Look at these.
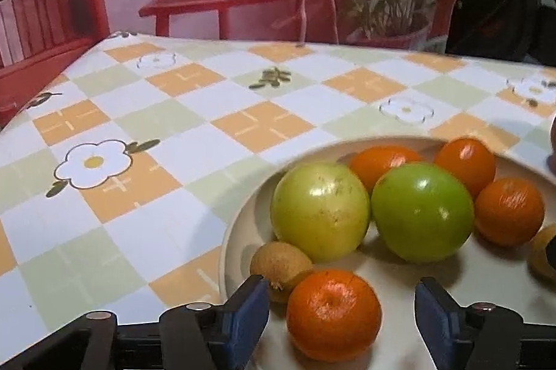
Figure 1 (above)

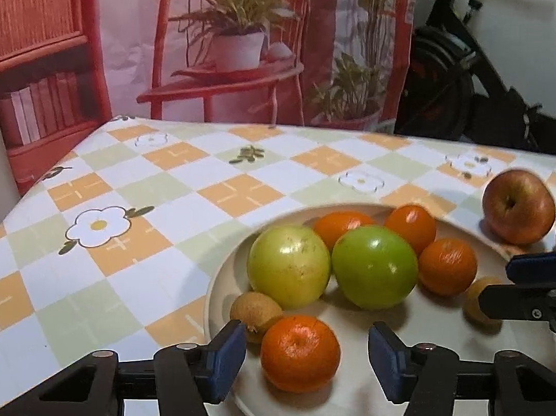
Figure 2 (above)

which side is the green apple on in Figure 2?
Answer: right
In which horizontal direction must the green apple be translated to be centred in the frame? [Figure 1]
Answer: left
